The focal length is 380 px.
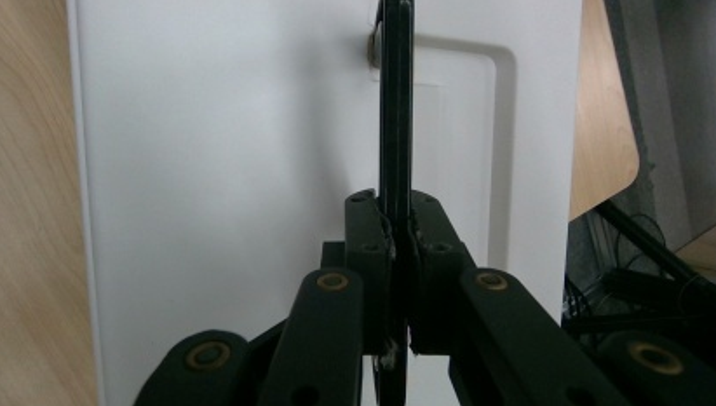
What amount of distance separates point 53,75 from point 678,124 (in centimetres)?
177.9

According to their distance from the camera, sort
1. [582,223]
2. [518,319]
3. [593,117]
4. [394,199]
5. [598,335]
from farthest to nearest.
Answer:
[582,223] → [598,335] → [593,117] → [394,199] → [518,319]

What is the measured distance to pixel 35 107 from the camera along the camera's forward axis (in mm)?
211

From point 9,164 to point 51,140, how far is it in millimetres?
24

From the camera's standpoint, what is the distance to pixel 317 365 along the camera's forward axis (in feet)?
0.174

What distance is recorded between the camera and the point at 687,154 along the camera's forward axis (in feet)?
4.573

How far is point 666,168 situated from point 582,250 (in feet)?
1.641

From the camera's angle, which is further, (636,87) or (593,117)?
(636,87)

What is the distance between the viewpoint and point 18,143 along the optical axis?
210 millimetres

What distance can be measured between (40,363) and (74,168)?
116 millimetres

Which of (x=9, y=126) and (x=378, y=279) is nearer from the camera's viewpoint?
(x=378, y=279)

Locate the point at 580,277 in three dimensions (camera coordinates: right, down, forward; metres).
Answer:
(0.724, 0.243, 1.223)

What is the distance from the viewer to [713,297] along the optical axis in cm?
97.6

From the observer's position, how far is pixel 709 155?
1.442m

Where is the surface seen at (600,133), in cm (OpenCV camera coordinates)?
(23.5, -6.8, 36.5)

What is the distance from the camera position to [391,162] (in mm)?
90

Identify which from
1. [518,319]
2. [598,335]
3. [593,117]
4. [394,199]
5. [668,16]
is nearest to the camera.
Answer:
[518,319]

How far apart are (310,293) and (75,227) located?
0.221 m

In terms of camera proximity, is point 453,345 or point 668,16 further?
point 668,16

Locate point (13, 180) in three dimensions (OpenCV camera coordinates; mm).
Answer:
(-193, -13, 210)

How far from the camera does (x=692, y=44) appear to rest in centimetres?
135.9

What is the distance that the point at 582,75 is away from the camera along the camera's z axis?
1.157 ft

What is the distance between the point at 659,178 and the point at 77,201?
168.2 cm
